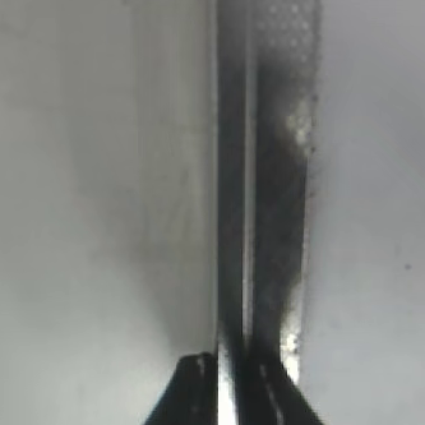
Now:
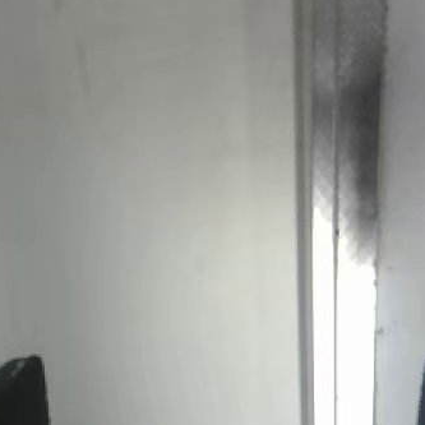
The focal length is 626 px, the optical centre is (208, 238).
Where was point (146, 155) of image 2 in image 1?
[5, 241]
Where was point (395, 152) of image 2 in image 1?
[321, 247]
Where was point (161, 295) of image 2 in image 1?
[29, 410]
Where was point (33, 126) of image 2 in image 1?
out of view
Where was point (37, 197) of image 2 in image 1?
out of view
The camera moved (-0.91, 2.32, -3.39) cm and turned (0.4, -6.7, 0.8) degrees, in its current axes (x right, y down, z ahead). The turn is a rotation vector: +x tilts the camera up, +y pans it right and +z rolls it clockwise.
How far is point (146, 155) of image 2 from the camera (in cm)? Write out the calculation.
In image 1: (5, 241)
Lens distortion: small
With the camera's turn undone = (5, 241) rotated by (-0.4, 6.7, -0.8) degrees = (83, 247)
Parallax in y = 247 − 155 = 92 px
Pixels from centre = 247 − 238 = 9 px
Depth = (focal length × move down − pixels from centre × move ahead) ÷ parallax = (626 × 2.32 − 9 × (-3.39)) ÷ 92 = (1452.32 − (-30.51)) ÷ 92 = 1482.83 ÷ 92 = 16.1 cm
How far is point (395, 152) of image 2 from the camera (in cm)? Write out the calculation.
In image 1: (321, 247)
Lens distortion: small
With the camera's turn undone = (321, 247) rotated by (-0.4, 6.7, -0.8) degrees = (399, 250)
Parallax in y = 250 − 152 = 98 px
Pixels from centre = 250 − 238 = 12 px
Depth = (focal length × move down − pixels from centre × move ahead) ÷ parallax = (626 × 2.32 − 12 × (-3.39)) ÷ 98 = (1452.32 − (-40.68)) ÷ 98 = 1493 ÷ 98 = 15.2 cm
